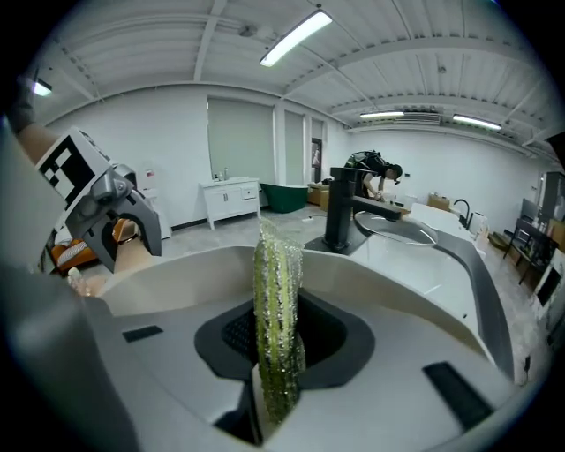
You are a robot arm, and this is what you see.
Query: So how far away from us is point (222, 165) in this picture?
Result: The depth is 250.5 centimetres.
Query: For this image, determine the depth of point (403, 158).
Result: About 312.0 centimetres from the camera.
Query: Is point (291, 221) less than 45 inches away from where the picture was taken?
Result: no
